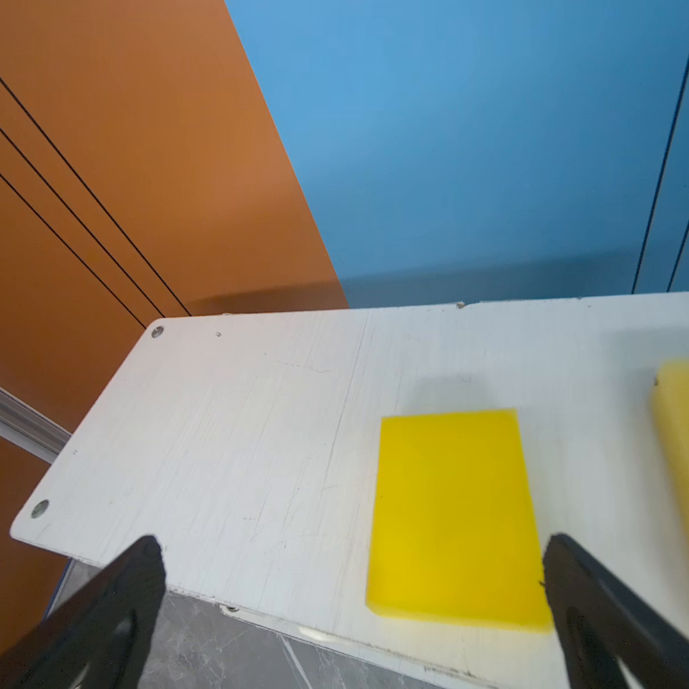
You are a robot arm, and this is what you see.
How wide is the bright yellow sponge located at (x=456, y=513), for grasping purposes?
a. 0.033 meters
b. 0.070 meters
b. 0.070 meters
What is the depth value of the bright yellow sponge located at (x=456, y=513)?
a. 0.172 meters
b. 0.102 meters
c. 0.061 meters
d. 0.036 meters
a. 0.172 meters
